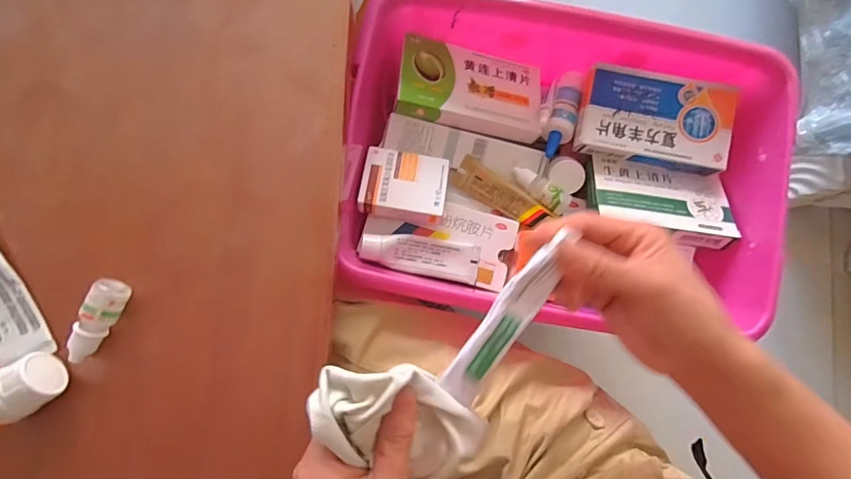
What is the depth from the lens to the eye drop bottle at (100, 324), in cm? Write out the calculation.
Opposite edges: (116, 279), (71, 363)
Actual size parallel to the image plane ~ 6.3 cm
Size in the image = sqrt((116 - 71)**2 + (363 - 279)**2) = 95 px
Focal length ~ 420 px
Depth = focal length * actual size / size in the image = 420 * 6.3 / 95 = 27.9 cm
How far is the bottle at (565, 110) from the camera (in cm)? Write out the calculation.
Opposite edges: (571, 71), (553, 158)
Actual size parallel to the image plane ~ 9.0 cm
Size in the image = sqrt((571 - 553)**2 + (158 - 71)**2) = 89 px
Depth = focal length * actual size / size in the image = 420 * 9.0 / 89 = 42.5 cm
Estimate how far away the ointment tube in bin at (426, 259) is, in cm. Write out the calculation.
Opposite edges: (358, 244), (478, 266)
Actual size parallel to the image plane ~ 11.4 cm
Size in the image = sqrt((478 - 358)**2 + (266 - 244)**2) = 122 px
Depth = focal length * actual size / size in the image = 420 * 11.4 / 122 = 39.2 cm
